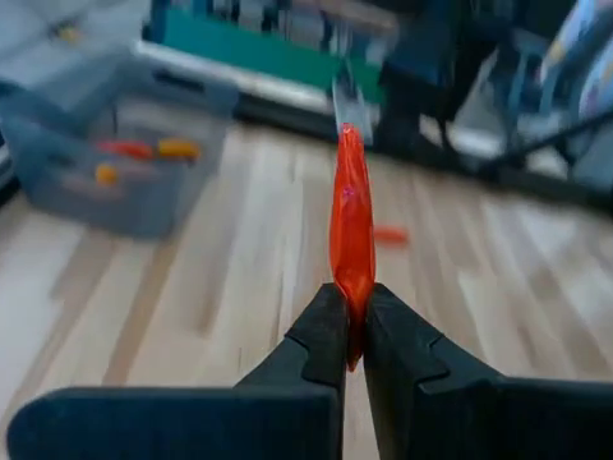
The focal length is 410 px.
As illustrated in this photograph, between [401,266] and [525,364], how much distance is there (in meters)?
0.135

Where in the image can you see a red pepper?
[350,237]

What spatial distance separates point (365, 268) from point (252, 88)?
561mm

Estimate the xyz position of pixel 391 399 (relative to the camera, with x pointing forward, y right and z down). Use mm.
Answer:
(70, 14, 29)

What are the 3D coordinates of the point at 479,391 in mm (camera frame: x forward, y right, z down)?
(42, 18, 17)

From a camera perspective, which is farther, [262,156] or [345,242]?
[262,156]

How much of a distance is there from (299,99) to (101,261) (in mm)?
411

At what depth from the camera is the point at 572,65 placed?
2330mm

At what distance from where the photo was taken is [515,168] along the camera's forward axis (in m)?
0.620

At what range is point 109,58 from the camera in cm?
45.9

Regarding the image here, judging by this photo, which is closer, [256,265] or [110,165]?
[110,165]

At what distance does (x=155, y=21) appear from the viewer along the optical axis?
1.376 metres

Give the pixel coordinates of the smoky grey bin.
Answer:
(109, 152)

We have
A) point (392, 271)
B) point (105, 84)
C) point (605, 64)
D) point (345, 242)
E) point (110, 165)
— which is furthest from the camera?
point (605, 64)

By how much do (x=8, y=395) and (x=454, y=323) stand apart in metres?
0.323

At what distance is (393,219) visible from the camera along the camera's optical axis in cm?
46.4

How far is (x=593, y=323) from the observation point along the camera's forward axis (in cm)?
40.8

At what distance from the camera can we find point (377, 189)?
504 mm

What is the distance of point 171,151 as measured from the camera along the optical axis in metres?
0.440
